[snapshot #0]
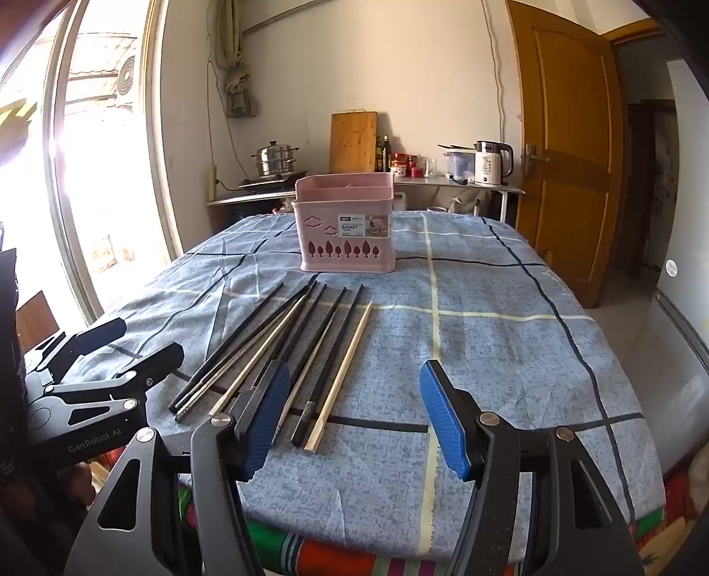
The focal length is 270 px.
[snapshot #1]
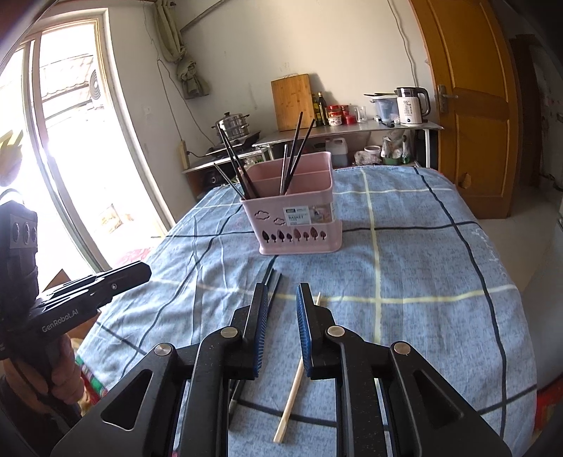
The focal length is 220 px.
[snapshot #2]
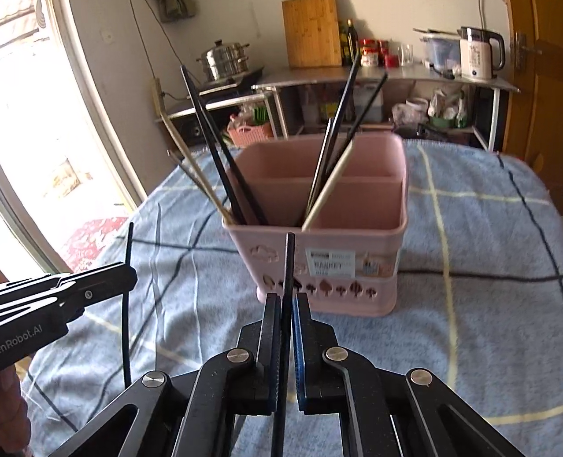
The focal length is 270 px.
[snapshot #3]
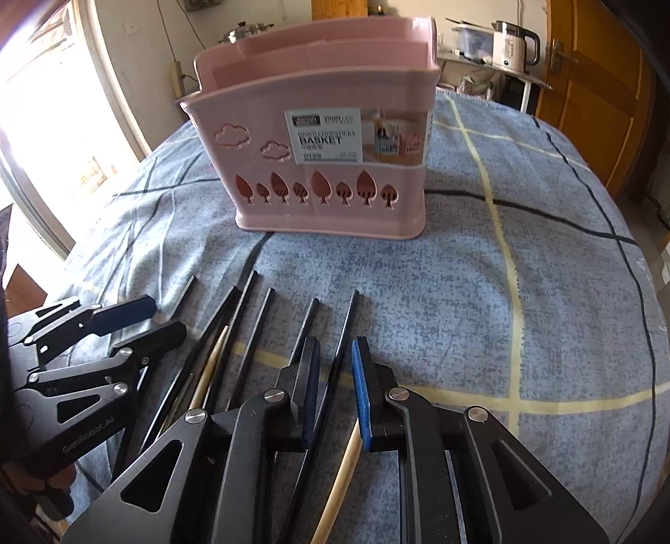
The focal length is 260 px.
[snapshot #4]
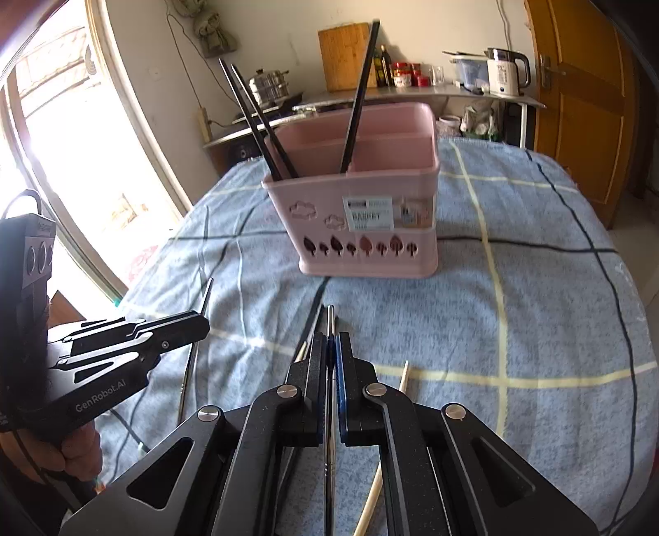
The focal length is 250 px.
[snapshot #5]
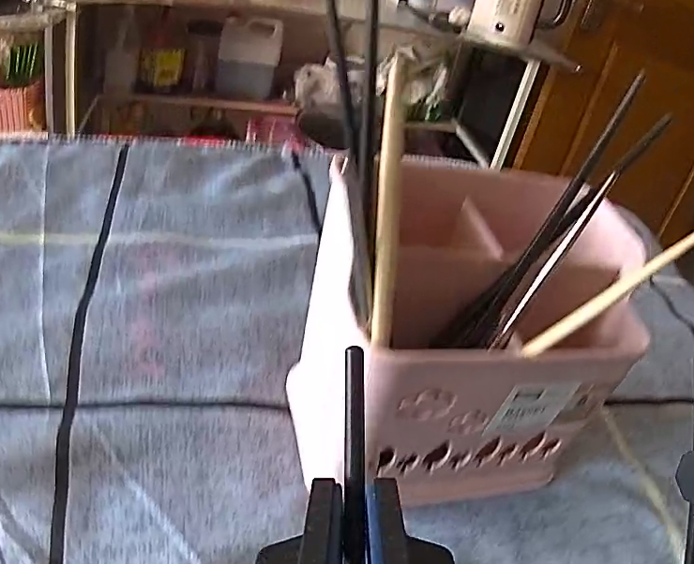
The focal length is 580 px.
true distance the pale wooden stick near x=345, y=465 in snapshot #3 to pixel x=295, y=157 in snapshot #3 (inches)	6
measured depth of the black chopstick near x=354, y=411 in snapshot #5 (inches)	5
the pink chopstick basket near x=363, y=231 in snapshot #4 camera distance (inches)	8
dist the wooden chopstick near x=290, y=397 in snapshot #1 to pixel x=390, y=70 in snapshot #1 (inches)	72
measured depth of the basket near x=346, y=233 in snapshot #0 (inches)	15
